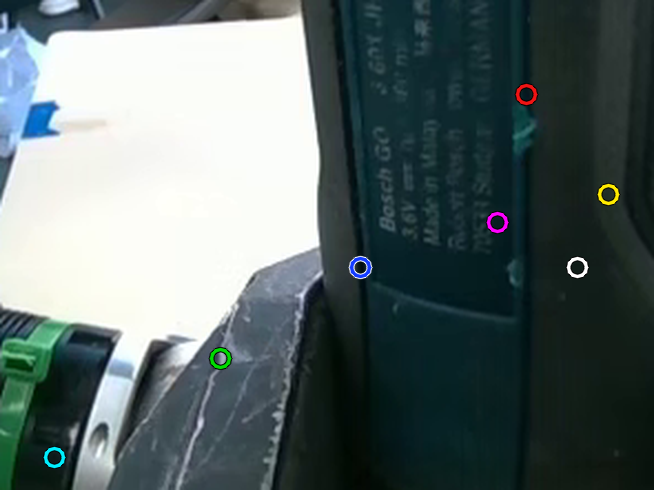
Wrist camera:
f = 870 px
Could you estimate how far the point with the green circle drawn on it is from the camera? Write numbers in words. seventy-three millimetres
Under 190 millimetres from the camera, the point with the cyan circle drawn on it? no
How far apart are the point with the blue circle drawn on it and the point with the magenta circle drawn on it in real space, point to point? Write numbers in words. thirteen millimetres
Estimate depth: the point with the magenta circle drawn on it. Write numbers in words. sixty millimetres
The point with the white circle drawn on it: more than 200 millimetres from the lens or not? no
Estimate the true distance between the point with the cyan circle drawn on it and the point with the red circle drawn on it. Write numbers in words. two hundred twelve millimetres
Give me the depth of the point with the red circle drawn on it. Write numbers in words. fifty-six millimetres
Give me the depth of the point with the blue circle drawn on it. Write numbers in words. sixty-eight millimetres
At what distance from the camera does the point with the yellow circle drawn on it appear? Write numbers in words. fifty-nine millimetres
